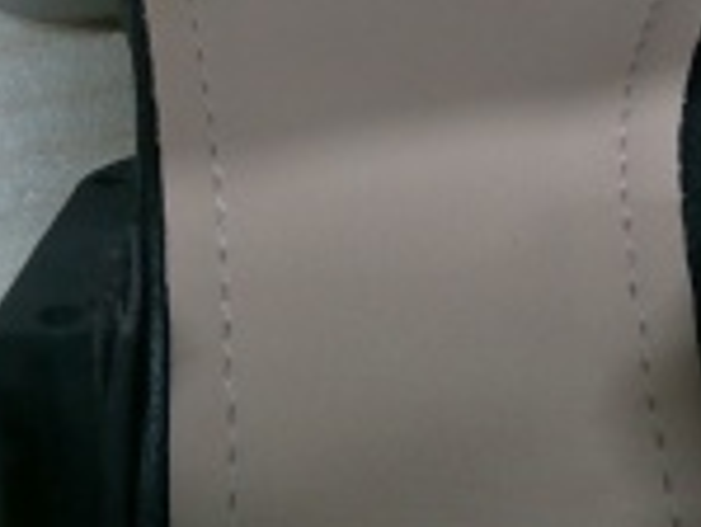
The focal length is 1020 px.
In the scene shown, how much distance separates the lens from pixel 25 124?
0.408 ft

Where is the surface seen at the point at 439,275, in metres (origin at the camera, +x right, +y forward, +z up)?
(0.007, 0.080, -0.001)

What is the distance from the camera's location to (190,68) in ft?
0.26

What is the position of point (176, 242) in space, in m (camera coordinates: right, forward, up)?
(-0.013, 0.079, 0.002)

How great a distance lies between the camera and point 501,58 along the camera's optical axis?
3.17 inches

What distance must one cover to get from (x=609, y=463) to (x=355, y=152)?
31mm

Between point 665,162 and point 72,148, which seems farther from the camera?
point 72,148

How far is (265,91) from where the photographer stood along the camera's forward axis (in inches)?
3.12

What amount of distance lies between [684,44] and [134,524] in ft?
0.19

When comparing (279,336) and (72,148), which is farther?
(72,148)

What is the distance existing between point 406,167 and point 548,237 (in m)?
0.01

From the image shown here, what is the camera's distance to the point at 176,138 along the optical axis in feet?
0.26

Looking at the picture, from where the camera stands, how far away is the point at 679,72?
0.08m

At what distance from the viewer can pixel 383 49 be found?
0.08m

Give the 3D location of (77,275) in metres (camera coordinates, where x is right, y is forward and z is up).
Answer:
(-0.021, 0.078, -0.001)

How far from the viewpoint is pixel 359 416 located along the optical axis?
7.8 centimetres

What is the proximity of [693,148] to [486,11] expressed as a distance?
21mm

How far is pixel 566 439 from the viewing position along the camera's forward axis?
8.0cm

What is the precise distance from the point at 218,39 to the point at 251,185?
0.038 feet

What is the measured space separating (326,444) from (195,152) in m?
0.02

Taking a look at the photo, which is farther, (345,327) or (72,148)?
(72,148)
